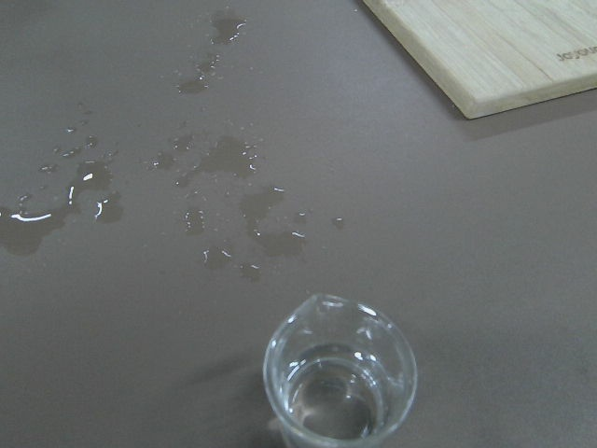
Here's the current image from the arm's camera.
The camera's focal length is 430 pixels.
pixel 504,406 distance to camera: 19.1cm
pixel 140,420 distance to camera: 19.1cm
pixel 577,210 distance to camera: 25.5cm
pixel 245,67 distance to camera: 35.4cm
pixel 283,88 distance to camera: 33.6cm
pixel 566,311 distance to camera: 21.7cm
